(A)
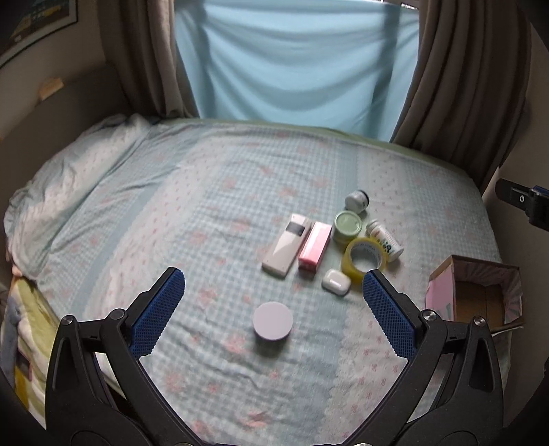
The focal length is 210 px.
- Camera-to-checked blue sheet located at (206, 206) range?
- 55.6 cm
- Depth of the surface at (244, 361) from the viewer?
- 30.8 cm
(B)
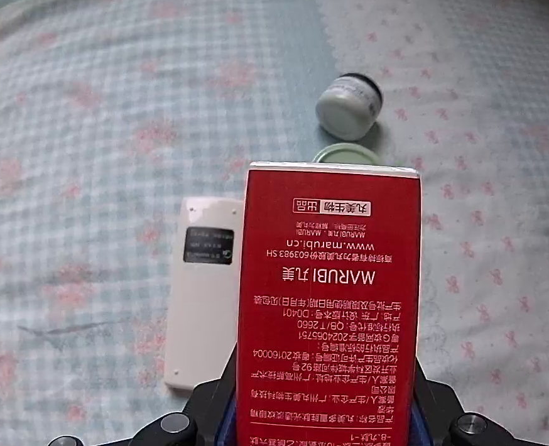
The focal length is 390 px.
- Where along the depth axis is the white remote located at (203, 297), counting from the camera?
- 29.0 cm
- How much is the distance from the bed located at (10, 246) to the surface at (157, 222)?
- 15.8 cm
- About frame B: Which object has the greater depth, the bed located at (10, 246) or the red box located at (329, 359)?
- The bed
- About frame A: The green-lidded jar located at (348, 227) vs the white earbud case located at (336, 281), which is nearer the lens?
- The white earbud case
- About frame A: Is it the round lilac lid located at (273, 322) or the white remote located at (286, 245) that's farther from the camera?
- The white remote
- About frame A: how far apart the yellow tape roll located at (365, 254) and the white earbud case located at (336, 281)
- 10.9 cm
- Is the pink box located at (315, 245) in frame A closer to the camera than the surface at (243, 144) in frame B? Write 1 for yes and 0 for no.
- 0
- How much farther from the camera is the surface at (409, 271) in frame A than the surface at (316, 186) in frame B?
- 32.7 cm
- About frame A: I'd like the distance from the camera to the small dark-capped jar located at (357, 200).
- 50.3 cm
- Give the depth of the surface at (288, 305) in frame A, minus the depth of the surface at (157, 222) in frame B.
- 6.2 cm
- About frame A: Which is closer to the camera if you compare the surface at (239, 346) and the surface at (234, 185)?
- The surface at (239, 346)
